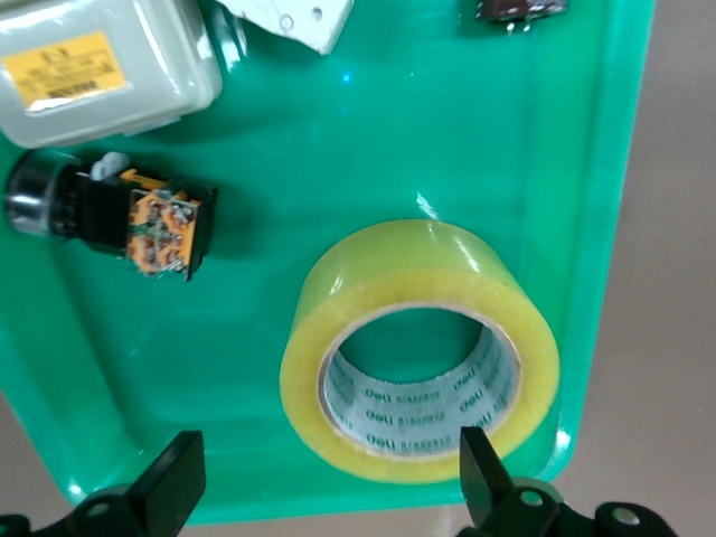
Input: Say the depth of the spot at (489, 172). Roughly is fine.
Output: approx. 18 cm
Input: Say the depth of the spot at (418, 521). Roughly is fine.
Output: approx. 29 cm
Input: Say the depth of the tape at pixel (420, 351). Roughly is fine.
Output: approx. 22 cm
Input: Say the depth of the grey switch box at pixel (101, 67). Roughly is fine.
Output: approx. 12 cm
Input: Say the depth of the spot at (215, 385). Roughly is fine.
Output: approx. 23 cm
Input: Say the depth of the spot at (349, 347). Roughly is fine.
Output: approx. 22 cm
